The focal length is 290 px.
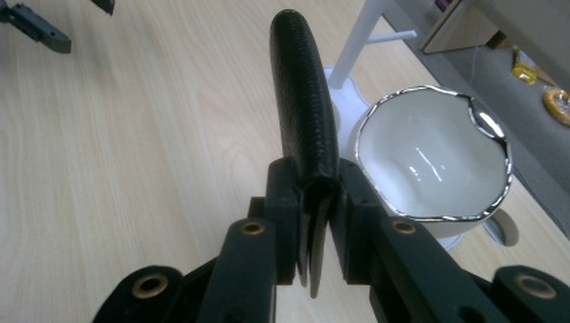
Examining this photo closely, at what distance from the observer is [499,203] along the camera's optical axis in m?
0.22

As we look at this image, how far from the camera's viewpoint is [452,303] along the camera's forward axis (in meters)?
0.05

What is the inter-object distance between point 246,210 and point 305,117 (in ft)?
0.64

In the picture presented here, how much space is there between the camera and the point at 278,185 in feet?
0.28

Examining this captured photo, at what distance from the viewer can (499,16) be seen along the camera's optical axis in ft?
4.34

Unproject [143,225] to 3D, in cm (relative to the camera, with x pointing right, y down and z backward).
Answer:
(-11.8, 5.3, -24.4)

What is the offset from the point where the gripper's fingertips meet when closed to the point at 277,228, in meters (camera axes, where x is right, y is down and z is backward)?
(-0.011, 0.011, 0.037)

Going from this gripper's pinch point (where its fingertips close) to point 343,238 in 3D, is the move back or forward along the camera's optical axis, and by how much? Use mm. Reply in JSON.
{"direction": "back", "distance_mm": 33}

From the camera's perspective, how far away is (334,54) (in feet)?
1.39

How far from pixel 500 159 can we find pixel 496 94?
5.860 feet

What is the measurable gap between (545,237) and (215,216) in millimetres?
380

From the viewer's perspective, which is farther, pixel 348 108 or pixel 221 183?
pixel 348 108

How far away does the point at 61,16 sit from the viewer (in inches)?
13.17

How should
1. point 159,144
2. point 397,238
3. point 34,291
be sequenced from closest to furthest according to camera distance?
1. point 397,238
2. point 34,291
3. point 159,144

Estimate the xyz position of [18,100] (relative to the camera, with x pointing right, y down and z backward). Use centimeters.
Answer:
(-25.0, -5.7, -27.2)

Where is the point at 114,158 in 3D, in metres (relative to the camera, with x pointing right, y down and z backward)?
(-0.156, -0.003, -0.267)

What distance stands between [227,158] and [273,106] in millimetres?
89

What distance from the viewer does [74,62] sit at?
1.011 feet

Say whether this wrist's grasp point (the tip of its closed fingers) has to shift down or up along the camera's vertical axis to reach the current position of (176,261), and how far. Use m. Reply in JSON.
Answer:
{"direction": "down", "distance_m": 0.075}

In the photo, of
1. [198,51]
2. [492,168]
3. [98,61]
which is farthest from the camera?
[198,51]

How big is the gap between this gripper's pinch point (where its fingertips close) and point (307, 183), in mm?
30

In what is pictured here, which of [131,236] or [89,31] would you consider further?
[89,31]

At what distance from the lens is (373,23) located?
293 mm

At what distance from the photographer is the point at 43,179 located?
243mm

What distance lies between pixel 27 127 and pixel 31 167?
1.70 inches
